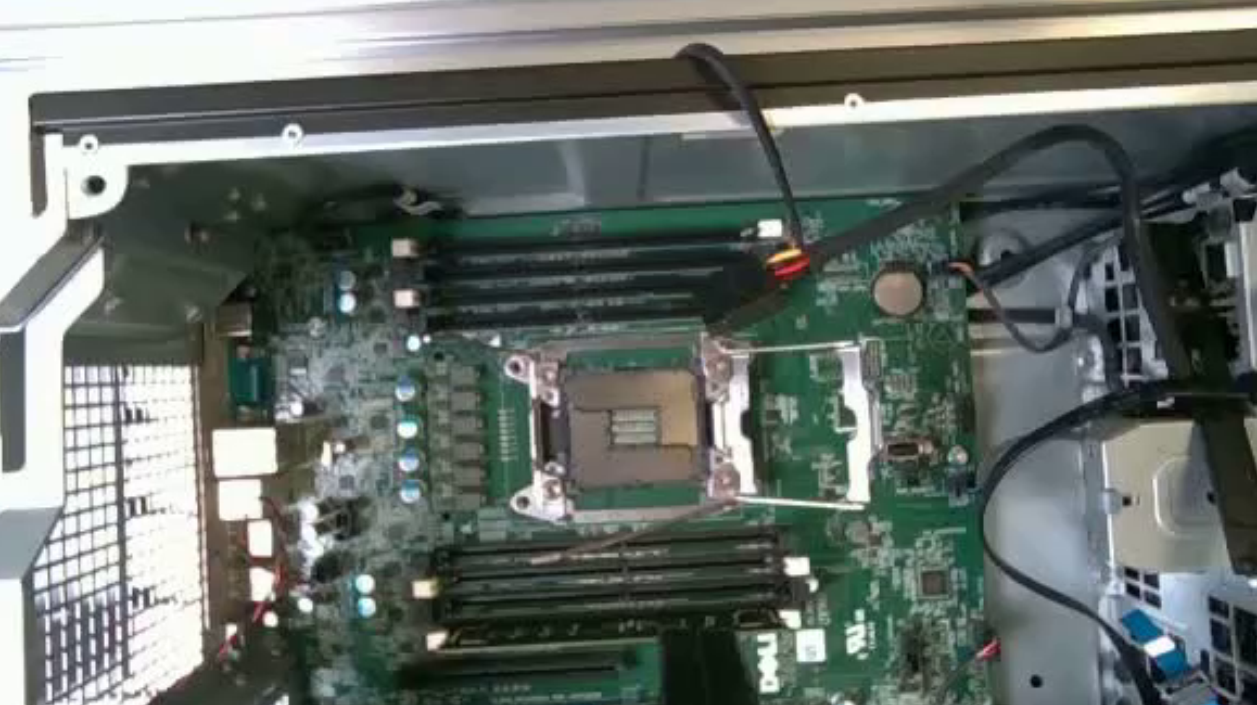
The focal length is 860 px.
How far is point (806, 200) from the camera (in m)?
0.362
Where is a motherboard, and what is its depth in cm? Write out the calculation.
Position in the image: (561, 473)
Edges: (295, 484), (972, 475)
Size in the image = √((972 − 295)² + (484 − 475)²) = 677 px
Real size ≈ 28.1 cm
Distance from the camera = focal length × real size / size in the image = 860 × 28.1 / 677 = 35.7 cm
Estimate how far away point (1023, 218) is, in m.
0.377
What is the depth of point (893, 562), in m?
0.357
